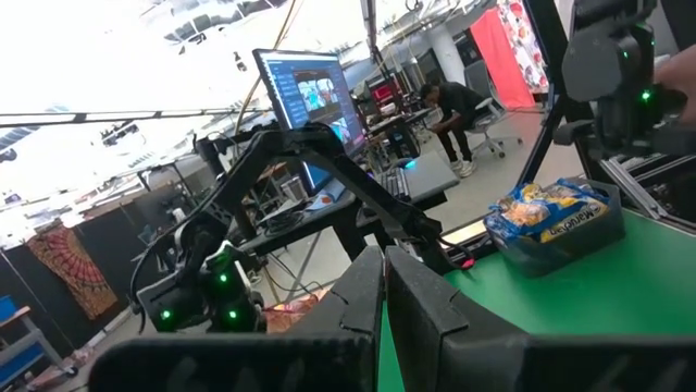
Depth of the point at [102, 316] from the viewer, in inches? about 184.5 in
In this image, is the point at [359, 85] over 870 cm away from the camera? no
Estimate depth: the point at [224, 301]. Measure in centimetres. about 51.5 cm
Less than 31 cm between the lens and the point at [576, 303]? no
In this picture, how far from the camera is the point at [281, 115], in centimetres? about 96.9 cm
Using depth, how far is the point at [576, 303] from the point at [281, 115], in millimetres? about 793 mm
